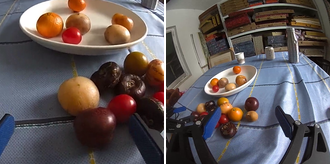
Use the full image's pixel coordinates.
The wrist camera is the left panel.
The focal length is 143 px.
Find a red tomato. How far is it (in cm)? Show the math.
Location: (71, 35)
Opposite edges: (62, 34), (82, 36)
Size in pixels = √((82 - 62)² + (36 - 34)²) = 20 px
Physical size ≈ 3.1 cm
Depth = focal length · physical size / size in pixels = 143 · 3.1 / 20 = 22.2 cm
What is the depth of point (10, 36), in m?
0.272
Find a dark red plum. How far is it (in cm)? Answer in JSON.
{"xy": [94, 126], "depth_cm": 11.2}
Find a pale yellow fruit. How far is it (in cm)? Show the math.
Location: (78, 92)
Opposite edges: (59, 102), (96, 87)
Size in pixels = √((96 - 59)² + (102 - 87)²) = 40 px
Physical size ≈ 4.3 cm
Depth = focal length · physical size / size in pixels = 143 · 4.3 / 40 = 15.4 cm
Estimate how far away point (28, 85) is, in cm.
18.5
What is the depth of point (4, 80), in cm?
19.0
